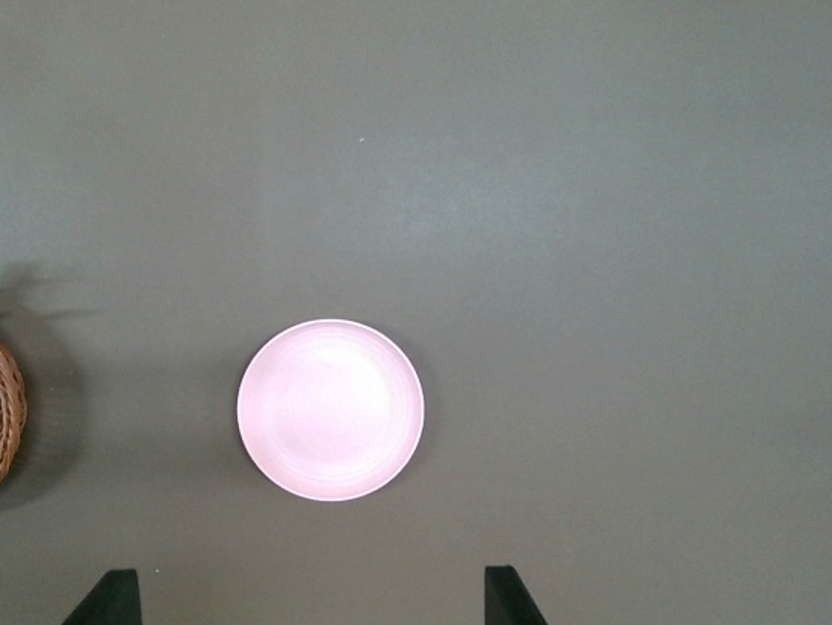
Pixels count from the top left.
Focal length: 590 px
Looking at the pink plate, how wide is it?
Maybe 19.6cm.
